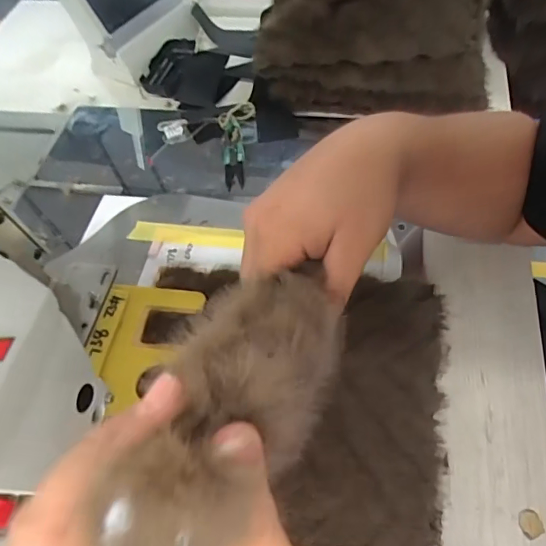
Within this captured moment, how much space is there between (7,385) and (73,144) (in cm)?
48.4

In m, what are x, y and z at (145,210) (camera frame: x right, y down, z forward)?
(-0.140, -0.069, 0.525)

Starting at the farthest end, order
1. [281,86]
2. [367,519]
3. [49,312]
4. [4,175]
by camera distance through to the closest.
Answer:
[4,175] > [281,86] > [367,519] > [49,312]

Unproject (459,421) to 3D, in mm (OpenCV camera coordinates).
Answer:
(163, 130, 364)

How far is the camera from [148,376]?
39.6 cm

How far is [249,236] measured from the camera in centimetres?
25.2

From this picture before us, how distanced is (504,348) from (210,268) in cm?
29.3

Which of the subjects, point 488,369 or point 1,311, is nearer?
point 1,311

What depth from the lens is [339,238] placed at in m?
0.25

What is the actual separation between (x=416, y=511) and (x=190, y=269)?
0.29m

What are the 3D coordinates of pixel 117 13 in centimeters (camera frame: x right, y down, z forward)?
(-22.3, -38.0, 70.7)

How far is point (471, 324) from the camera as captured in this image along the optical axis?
40.9 cm

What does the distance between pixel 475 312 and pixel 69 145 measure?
0.55 metres

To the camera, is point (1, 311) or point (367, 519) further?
point (367, 519)

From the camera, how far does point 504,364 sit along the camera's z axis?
38.1 centimetres

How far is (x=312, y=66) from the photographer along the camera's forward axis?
0.54 metres

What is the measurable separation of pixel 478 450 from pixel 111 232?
0.42 metres

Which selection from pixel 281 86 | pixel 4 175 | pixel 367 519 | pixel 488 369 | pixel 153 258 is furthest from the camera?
pixel 4 175

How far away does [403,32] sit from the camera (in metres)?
0.51

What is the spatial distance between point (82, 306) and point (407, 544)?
0.34 metres

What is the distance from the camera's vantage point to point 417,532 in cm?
29.2

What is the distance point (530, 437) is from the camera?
1.133 ft
